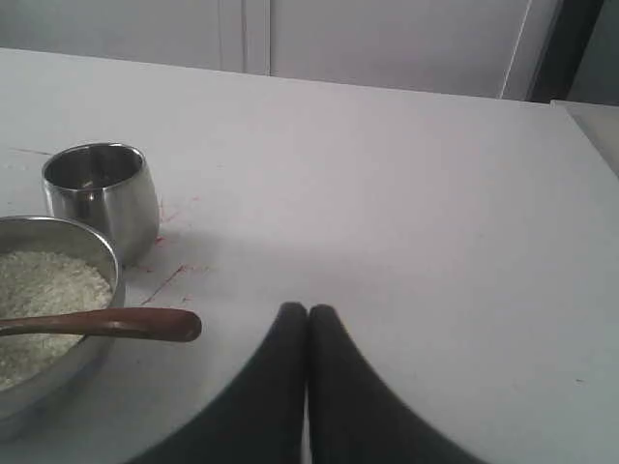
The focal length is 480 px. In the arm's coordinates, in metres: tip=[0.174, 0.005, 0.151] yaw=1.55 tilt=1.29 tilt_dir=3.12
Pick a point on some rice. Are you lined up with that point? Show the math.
Rice: pixel (44, 291)
Going straight down, the gripper lands: below the picture
Offset right in the picture: about -0.160 m
Offset up in the picture: about 0.131 m
Picture right, in the arm's axes = (cos(yaw), sin(yaw)) = (cos(1.55), sin(1.55)) = (0.021, 1.000)
Picture up, in the arm's axes = (-sin(yaw), cos(yaw)) = (-1.000, 0.021)
Move = offset right * picture right + offset up * picture up = -0.160 * (0.021, 1.000) + 0.131 * (-1.000, 0.021) = (-0.134, -0.157) m
Target = tip + move = (0.174, 0.005) + (-0.134, -0.157) = (0.040, -0.152) m
Distance to move = sqrt((-0.134)^2 + (-0.157)^2) = 0.206 m
Lined up (within 0.02 m)? 0.206 >= 0.02, so no
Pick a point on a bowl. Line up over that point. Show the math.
Bowl: pixel (92, 246)
Going straight down, the gripper lands: below the picture
Offset right in the picture: about -0.133 m
Offset up in the picture: about 0.151 m
Picture right, in the arm's axes = (cos(yaw), sin(yaw)) = (cos(1.55), sin(1.55)) = (0.021, 1.000)
Picture up, in the arm's axes = (-sin(yaw), cos(yaw)) = (-1.000, 0.021)
Move = offset right * picture right + offset up * picture up = -0.133 * (0.021, 1.000) + 0.151 * (-1.000, 0.021) = (-0.154, -0.130) m
Target = tip + move = (0.174, 0.005) + (-0.154, -0.130) = (0.020, -0.125) m
Distance to move = sqrt((-0.154)^2 + (-0.130)^2) = 0.202 m
Already lined up (within 0.02 m)? 0.202 >= 0.02, so no
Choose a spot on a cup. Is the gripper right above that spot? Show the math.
Cup: pixel (102, 193)
Going straight down, the gripper lands: below the picture
Offset right in the picture: about -0.141 m
Offset up in the picture: about 0.198 m
Picture right, in the arm's axes = (cos(yaw), sin(yaw)) = (cos(1.55), sin(1.55)) = (0.021, 1.000)
Picture up, in the arm's axes = (-sin(yaw), cos(yaw)) = (-1.000, 0.021)
Move = offset right * picture right + offset up * picture up = -0.141 * (0.021, 1.000) + 0.198 * (-1.000, 0.021) = (-0.201, -0.137) m
Target = tip + move = (0.174, 0.005) + (-0.201, -0.137) = (-0.027, -0.132) m
Distance to move = sqrt((-0.201)^2 + (-0.137)^2) = 0.243 m
Lined up (within 0.02 m)? 0.243 >= 0.02, so no
